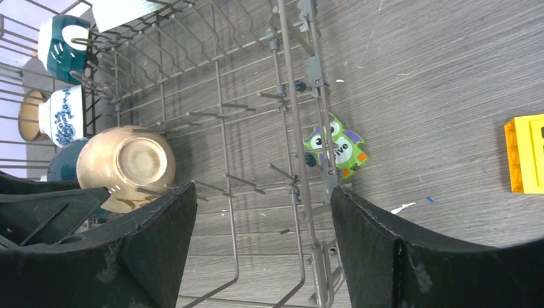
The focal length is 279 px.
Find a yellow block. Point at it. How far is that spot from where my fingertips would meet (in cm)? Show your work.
Where the fingertips would meet: at (263, 191), depth ≈ 14.9 cm
Yellow block: at (527, 154), depth ≈ 22.3 cm
Ahead = object depth − fingertip depth = 22.3 − 14.9 = 7.4 cm
Right of the fingertips ≈ 21.3 cm
Down from the fingertips ≈ -2.1 cm
Distance = √(ahead² + right² + down²) = √(7.4² + 21.3² + (-2.1)²) = 22.6 cm
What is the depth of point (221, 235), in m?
0.397
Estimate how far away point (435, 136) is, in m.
0.283
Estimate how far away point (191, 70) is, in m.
0.449
